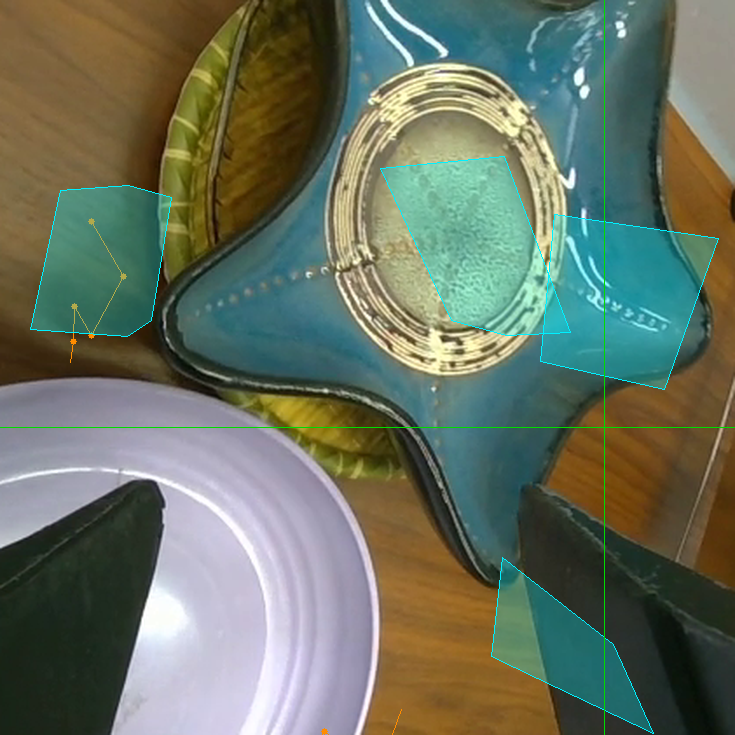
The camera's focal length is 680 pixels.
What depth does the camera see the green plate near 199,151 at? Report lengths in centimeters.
19.8cm.
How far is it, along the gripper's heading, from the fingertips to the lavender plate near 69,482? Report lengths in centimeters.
2.1cm.
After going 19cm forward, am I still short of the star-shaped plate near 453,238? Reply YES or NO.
NO.
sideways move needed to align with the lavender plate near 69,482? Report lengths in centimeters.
Left 7.4cm.
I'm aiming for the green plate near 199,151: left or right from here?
Left.
